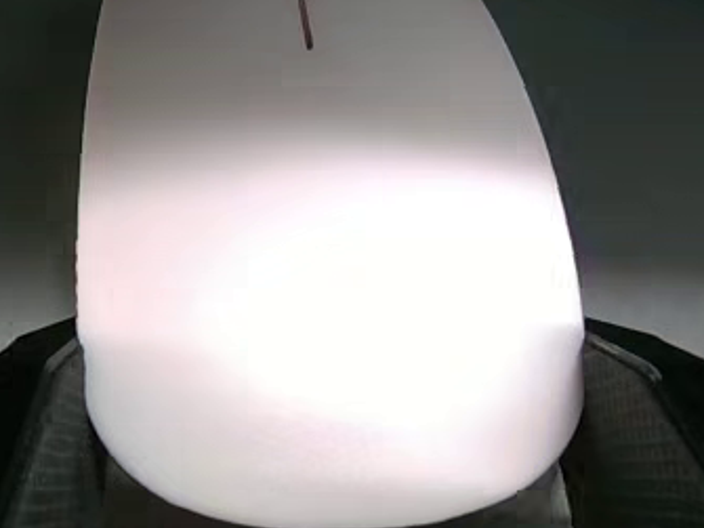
Question: Now find how far pixel (318, 74) is from pixel (608, 381). Answer in cm. Answer in JSON.
Answer: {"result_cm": 5.0}

Question: How far away from the viewer does pixel (318, 74) sit (cm)? Answer in JSON.
Answer: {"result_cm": 10.5}

Question: How far back from the lens is pixel (15, 425) (cm)? Answer in JSON.
Answer: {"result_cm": 7.1}

Question: Say the depth of pixel (608, 381). Answer in cm. Answer in JSON.
Answer: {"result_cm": 8.7}

